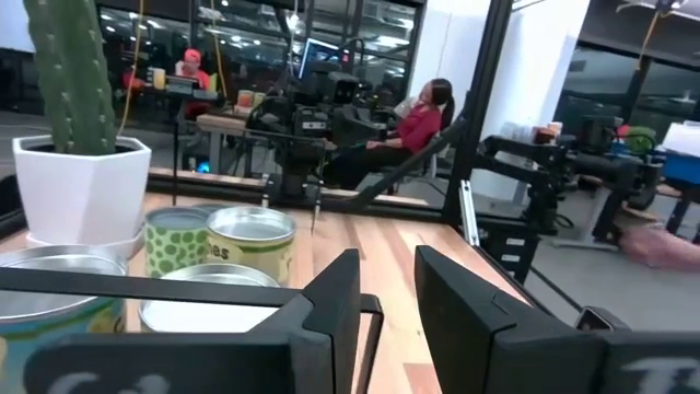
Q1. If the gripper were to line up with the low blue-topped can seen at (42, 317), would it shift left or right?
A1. From what I can see, left.

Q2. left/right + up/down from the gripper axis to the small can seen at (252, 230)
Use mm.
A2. Move 89 millimetres to the left and 59 millimetres down.

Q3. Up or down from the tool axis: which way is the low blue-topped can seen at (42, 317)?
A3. Move the gripper down.

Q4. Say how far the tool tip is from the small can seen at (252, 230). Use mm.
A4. It measures 186 millimetres.

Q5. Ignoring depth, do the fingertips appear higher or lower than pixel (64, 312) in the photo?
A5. In the photo, the fingertips appear higher than pixel (64, 312).

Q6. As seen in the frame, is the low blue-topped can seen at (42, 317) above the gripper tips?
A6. No.

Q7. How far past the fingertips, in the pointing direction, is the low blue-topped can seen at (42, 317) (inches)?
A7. Around 1.0 inches to go.

